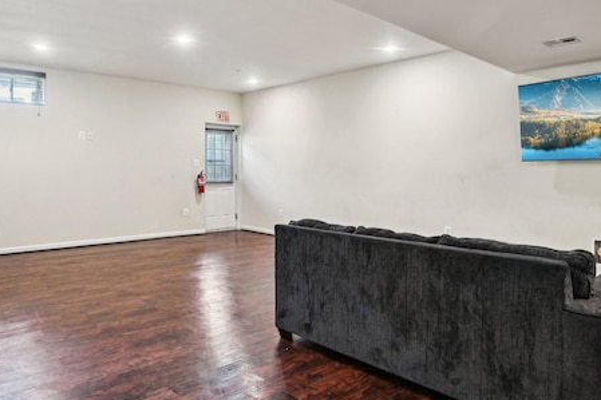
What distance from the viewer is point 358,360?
2645 mm

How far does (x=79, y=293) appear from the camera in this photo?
4.02 m

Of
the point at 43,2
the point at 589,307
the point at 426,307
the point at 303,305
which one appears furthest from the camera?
the point at 43,2

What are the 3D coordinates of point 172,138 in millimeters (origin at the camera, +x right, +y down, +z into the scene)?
(-2350, -1127, 7402)

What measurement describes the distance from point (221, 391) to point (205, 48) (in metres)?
4.22

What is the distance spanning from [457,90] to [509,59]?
1.24 meters

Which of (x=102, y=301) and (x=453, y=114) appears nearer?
(x=102, y=301)

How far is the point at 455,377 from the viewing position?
6.99 ft

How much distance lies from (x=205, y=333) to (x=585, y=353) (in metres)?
2.28

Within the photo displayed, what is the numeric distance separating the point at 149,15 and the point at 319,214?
418 cm

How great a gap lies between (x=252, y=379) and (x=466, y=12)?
8.96 ft

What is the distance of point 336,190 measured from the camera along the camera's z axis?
6.81m

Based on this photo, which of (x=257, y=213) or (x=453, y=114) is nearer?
(x=453, y=114)

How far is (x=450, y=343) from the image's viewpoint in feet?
6.99

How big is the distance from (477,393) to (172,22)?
13.4ft

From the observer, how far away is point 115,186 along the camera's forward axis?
6760mm

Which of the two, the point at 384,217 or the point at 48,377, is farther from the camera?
the point at 384,217

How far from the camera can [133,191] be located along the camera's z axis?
6960 millimetres

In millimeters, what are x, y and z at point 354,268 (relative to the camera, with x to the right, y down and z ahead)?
(305, 394, 2488)

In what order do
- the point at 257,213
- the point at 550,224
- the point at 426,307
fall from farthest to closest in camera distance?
1. the point at 257,213
2. the point at 550,224
3. the point at 426,307

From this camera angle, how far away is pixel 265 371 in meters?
2.54

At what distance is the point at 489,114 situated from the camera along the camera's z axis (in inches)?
200

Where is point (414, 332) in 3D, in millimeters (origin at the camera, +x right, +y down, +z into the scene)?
(582, 682, 2248)
